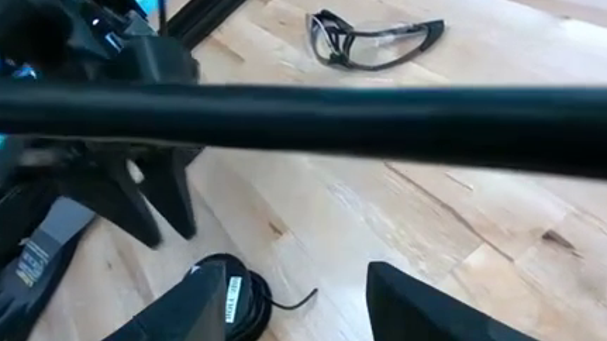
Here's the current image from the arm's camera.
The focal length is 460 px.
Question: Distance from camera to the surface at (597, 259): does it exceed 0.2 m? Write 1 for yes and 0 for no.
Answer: 1

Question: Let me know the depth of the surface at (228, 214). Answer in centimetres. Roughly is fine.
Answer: 40 cm.

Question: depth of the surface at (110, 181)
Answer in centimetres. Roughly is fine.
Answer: 29 cm.

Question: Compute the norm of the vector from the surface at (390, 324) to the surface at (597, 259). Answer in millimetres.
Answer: 225 mm.

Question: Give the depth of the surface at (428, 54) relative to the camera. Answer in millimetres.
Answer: 408 mm.

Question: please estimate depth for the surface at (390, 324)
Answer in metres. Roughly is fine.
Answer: 0.09 m.

